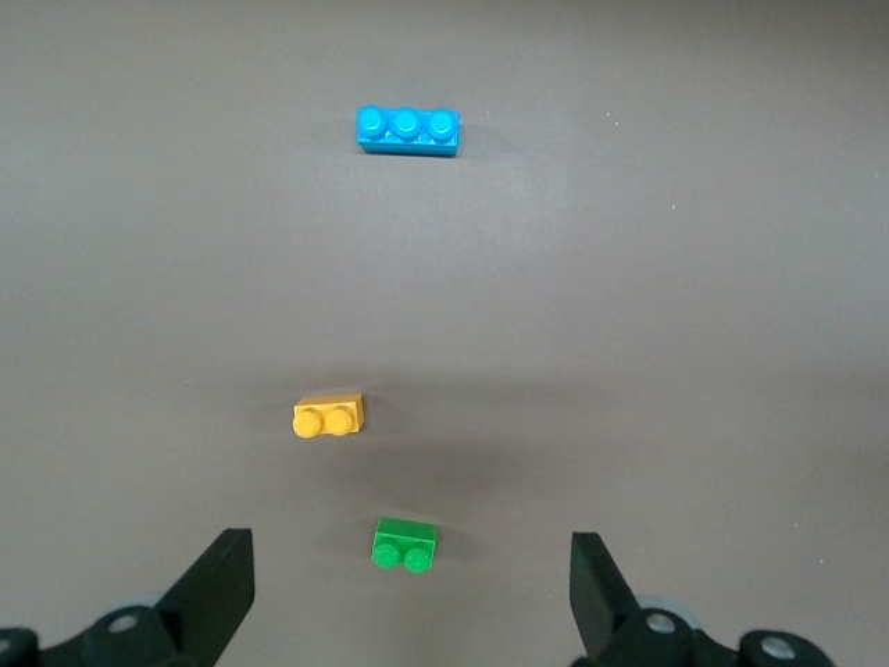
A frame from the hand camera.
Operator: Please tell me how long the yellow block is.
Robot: around 6.7cm
